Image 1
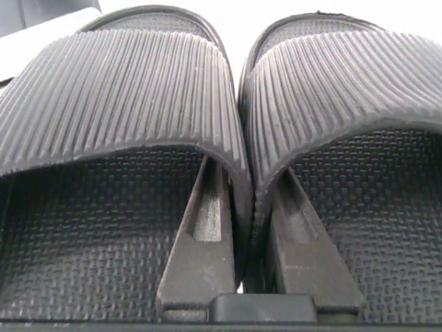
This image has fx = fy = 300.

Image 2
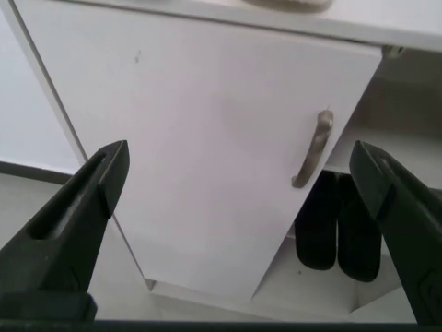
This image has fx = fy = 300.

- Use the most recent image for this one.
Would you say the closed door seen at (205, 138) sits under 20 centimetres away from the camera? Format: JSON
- {"result": false}
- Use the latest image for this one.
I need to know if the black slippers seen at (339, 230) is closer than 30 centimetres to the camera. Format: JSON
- {"result": false}
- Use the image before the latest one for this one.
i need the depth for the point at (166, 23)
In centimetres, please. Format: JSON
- {"result_cm": 13.8}
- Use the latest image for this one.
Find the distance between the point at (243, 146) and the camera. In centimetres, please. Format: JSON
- {"result_cm": 30.4}
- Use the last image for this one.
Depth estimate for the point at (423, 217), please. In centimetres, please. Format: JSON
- {"result_cm": 8.4}
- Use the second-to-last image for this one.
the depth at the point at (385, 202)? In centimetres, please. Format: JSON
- {"result_cm": 11.1}
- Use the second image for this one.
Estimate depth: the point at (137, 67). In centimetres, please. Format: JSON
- {"result_cm": 25.0}
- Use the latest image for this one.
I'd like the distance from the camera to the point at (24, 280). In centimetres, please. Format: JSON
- {"result_cm": 6.6}
